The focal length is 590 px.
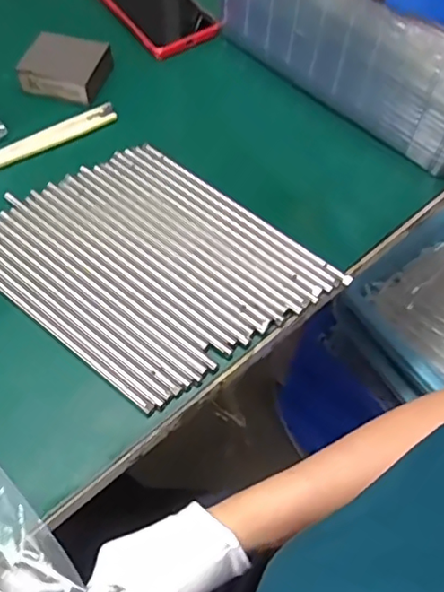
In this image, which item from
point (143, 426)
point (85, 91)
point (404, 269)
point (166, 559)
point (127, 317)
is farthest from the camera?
point (404, 269)

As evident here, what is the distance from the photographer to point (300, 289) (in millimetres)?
466

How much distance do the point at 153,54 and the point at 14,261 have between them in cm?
27.3

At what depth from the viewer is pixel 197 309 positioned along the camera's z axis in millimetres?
453

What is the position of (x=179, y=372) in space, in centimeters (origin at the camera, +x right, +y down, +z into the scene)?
(-3.1, 5.6, 41.9)

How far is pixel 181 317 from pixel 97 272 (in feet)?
0.26

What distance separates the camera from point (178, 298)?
1.500ft

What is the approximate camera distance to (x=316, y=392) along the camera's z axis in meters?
1.06

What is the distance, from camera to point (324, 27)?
0.54 meters

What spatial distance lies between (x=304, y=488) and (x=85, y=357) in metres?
0.18

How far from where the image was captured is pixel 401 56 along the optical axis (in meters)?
0.50

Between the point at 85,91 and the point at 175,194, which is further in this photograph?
the point at 85,91

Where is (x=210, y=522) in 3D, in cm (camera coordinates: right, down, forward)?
(-0.7, 13.9, 34.4)

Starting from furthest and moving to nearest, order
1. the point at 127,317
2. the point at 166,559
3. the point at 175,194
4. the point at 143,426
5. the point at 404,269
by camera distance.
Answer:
the point at 404,269 > the point at 175,194 > the point at 127,317 > the point at 143,426 > the point at 166,559

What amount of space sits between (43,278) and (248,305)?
16.0 centimetres

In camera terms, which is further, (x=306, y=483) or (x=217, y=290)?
(x=217, y=290)

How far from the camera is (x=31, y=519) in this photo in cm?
35.0

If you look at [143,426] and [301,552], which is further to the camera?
[143,426]

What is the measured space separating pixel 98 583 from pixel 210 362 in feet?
0.56

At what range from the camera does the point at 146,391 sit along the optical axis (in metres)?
0.41

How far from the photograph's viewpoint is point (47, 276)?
459 millimetres

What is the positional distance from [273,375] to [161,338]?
792 millimetres

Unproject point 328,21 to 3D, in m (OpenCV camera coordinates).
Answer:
(0.086, -0.220, 0.529)
